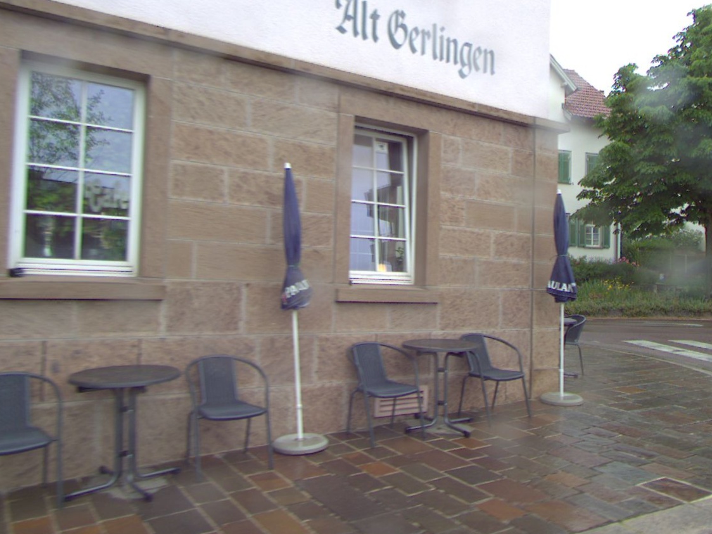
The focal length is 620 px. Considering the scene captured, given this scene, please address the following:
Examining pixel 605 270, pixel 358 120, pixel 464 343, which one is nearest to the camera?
pixel 358 120

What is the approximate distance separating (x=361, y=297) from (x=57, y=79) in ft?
9.39

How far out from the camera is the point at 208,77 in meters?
4.88

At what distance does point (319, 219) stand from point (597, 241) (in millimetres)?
24962

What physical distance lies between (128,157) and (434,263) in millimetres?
2884

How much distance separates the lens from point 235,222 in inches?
196

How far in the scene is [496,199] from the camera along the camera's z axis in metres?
6.43

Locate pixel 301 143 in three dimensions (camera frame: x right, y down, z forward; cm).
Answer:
(-46, -100, 528)

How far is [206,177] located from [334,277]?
4.44 ft

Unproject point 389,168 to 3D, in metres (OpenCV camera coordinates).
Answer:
(0.34, -0.93, 6.14)

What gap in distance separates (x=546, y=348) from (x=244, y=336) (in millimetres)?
3436

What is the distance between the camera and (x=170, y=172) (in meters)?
4.69

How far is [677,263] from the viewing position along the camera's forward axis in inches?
1218

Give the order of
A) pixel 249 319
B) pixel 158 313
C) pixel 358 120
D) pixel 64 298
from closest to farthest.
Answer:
pixel 64 298, pixel 158 313, pixel 249 319, pixel 358 120

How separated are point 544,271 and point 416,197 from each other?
1.76 m

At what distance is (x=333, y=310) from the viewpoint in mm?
5423

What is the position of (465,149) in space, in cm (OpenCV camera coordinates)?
(111, -114, 619)

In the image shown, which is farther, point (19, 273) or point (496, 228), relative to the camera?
point (496, 228)

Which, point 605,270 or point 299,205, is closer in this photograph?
point 299,205

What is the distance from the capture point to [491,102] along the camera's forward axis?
6.34 m

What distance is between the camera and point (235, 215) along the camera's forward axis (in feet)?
16.3

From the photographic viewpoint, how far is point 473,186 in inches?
248

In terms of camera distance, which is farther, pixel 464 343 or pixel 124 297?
pixel 464 343
